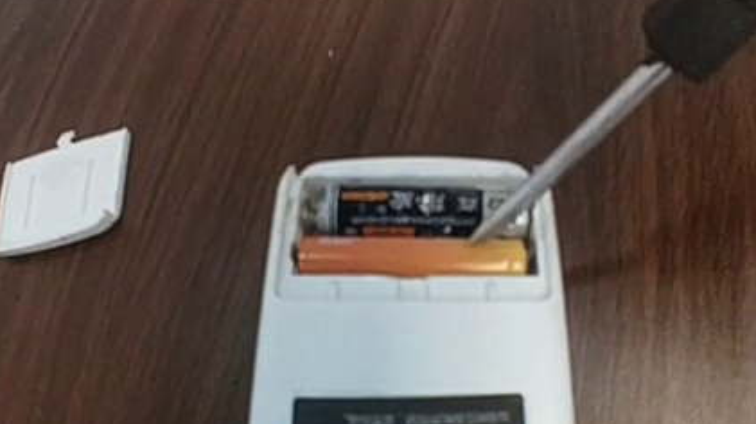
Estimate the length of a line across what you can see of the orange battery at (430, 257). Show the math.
Physical span ≈ 4.2 cm
Edge pixels: (298, 255), (526, 259)
Apparent span = √((526 - 298)² + (259 - 255)²) = 228 px
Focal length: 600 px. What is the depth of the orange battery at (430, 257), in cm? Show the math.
Depth = focal length × physical span / apparent span = 600 × 4.2 / 228 = 11.1 cm
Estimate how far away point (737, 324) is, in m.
0.118
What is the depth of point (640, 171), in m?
0.134
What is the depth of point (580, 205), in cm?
13.3
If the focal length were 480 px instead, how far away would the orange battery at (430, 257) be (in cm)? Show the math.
Depth = focal length × physical span / apparent span = 480 × 4.2 / 228 = 8.8 cm
